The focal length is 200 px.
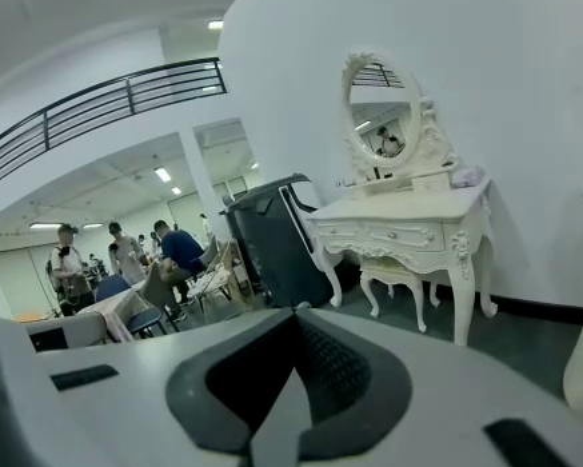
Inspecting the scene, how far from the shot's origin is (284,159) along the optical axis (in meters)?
2.07

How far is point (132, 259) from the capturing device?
2686mm

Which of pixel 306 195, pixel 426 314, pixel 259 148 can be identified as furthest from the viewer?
pixel 259 148

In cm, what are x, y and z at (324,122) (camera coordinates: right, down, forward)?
(25.0, -82.5, 135.3)

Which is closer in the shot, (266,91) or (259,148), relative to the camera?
(266,91)

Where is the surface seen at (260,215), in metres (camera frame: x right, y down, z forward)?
(-0.218, -0.126, 1.414)

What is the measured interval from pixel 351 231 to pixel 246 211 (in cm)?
78.0

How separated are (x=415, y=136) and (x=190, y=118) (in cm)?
302.7

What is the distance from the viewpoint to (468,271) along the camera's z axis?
563 millimetres

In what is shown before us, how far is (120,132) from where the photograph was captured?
2.15 meters

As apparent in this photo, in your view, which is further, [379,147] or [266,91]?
[266,91]

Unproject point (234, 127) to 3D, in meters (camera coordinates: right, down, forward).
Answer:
(-1.028, -1.867, 3.210)

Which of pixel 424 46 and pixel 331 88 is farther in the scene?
pixel 331 88

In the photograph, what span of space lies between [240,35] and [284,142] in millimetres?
1585

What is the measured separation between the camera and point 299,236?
60.15 inches

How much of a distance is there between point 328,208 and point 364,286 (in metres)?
0.55

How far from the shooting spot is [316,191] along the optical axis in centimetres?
170.0

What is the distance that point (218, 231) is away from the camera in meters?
2.85

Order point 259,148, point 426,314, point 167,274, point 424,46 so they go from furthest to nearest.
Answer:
point 259,148
point 167,274
point 426,314
point 424,46

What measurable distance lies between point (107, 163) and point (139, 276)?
1834 mm

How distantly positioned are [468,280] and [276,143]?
207.8cm

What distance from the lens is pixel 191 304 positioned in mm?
2580

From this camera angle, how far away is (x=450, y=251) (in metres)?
0.59
